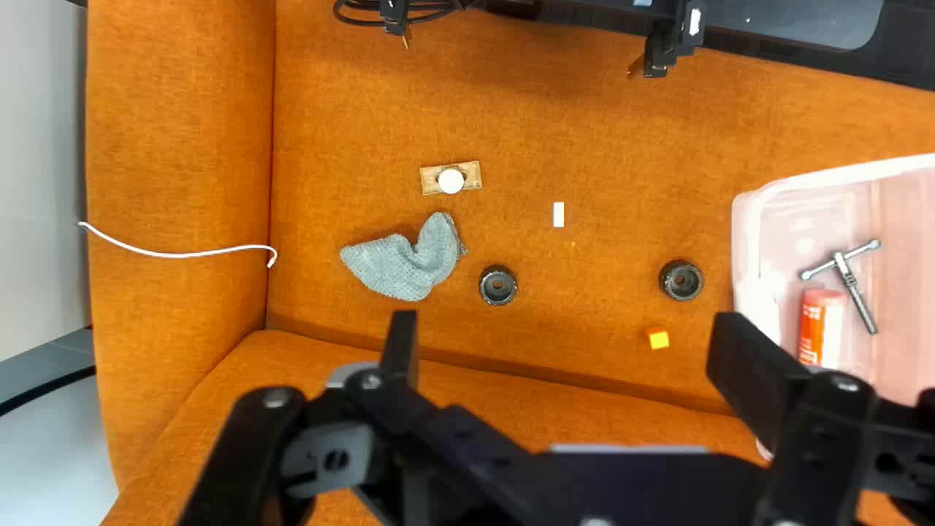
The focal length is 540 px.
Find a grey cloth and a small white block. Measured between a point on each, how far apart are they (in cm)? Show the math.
Grey cloth: pixel (409, 264), depth ≈ 79.6 cm
Small white block: pixel (559, 214), depth ≈ 82.8 cm
Gap in the image plane ≈ 24.1 cm
Depth gap = 82.8 − 79.6 = 3.2 cm
Distance = √(gap in the image plane² + depth gap²) = √(24.1² + 3.2²) = 24.3 cm
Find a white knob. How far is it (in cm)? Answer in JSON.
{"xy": [451, 180], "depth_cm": 81.6}
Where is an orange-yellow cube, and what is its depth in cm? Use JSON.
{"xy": [657, 338], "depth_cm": 83.4}
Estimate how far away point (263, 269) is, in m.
0.884
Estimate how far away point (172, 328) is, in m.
0.769
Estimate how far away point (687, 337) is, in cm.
85.4
